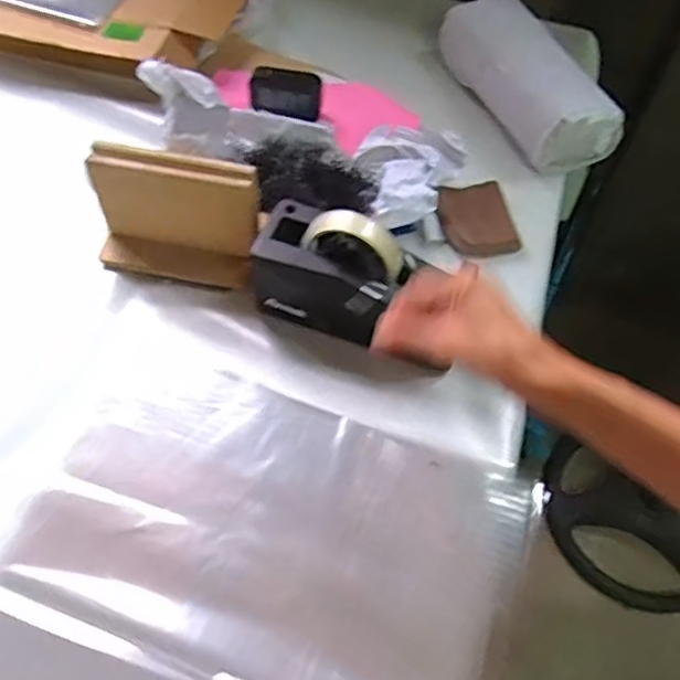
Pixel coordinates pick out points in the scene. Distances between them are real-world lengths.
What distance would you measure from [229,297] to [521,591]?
0.951 metres

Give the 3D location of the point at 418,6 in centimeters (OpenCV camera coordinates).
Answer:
(12.0, -50.6, 97.9)

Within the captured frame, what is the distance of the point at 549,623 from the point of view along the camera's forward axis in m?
1.257

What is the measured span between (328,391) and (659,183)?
3.539 feet

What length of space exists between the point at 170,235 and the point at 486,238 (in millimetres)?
332

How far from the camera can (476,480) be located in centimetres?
56.9

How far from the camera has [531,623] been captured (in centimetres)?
124.9

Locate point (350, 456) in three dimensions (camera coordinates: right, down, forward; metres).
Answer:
(0.009, 0.103, 0.573)

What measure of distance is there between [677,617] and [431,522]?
1034 millimetres

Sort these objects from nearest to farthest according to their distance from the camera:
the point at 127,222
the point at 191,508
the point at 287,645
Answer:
the point at 287,645, the point at 191,508, the point at 127,222

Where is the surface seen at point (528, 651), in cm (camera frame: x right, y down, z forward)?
(35.3, 58.5, 121.1)

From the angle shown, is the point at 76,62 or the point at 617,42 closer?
the point at 76,62

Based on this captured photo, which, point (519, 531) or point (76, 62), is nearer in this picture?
point (519, 531)

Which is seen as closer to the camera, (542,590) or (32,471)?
(32,471)

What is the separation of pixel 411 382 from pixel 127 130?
0.468 metres

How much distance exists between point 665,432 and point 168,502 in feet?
1.255

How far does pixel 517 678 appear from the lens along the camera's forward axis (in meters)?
1.172

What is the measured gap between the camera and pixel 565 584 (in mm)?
1313

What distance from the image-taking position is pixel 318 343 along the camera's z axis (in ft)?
2.086

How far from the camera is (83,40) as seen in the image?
788 millimetres

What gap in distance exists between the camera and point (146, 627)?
0.493 m

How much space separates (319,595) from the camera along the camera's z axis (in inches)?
20.01

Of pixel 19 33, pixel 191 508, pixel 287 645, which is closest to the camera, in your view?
pixel 287 645
